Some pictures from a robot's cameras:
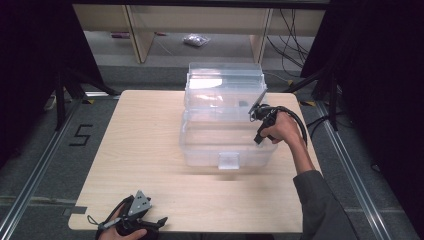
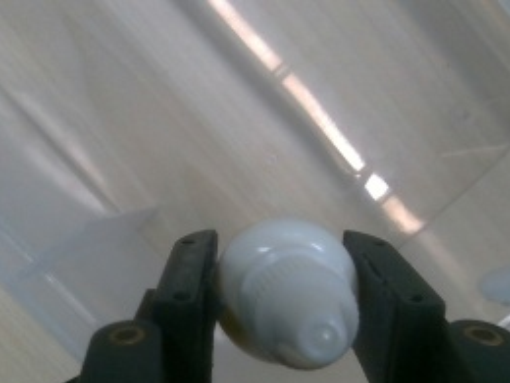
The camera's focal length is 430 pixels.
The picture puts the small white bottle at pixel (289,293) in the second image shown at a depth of 75 mm.
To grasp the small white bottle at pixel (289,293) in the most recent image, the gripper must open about 28 mm.
